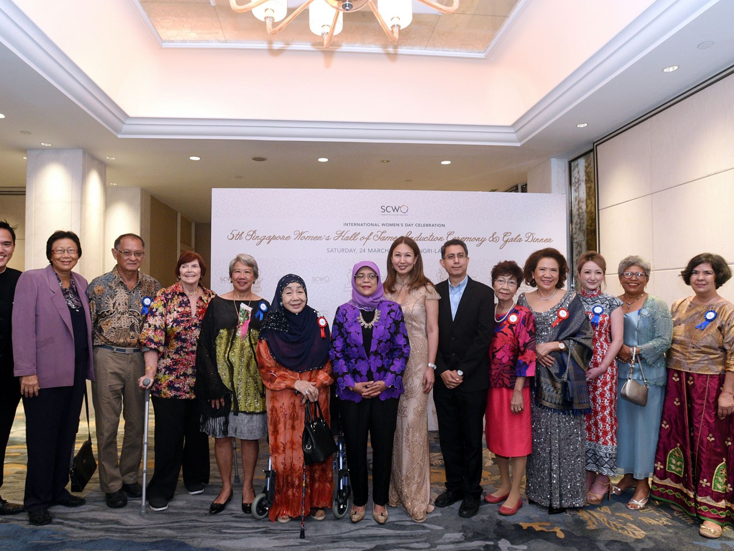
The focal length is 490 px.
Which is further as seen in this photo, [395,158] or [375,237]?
[395,158]

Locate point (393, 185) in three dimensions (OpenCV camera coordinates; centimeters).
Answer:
(41, -139, 778)

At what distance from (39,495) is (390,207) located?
141 inches

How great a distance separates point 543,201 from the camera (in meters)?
5.18

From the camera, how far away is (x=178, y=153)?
595 cm

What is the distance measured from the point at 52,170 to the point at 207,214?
483 centimetres

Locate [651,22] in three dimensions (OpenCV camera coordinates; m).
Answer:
(1.93, -1.71, 3.47)

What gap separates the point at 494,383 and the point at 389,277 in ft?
3.06

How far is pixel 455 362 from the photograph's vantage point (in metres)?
3.08

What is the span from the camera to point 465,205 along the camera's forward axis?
16.4 ft

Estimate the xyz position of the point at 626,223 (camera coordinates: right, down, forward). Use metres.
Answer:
(2.66, -0.53, 5.19)

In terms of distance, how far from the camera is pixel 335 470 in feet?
9.85

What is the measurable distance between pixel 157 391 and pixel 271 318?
3.09ft

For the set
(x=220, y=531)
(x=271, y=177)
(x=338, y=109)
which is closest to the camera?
(x=220, y=531)

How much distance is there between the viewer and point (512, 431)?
305 centimetres

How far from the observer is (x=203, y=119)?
5.15 metres

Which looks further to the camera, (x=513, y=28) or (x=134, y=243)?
(x=513, y=28)

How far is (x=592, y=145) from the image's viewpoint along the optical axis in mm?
5780

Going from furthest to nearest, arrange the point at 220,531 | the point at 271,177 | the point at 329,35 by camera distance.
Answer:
the point at 271,177
the point at 329,35
the point at 220,531

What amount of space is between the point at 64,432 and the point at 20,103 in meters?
3.08

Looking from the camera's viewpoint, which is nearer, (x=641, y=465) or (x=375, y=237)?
(x=641, y=465)

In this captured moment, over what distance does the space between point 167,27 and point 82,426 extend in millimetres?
4299

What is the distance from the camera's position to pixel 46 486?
292 cm
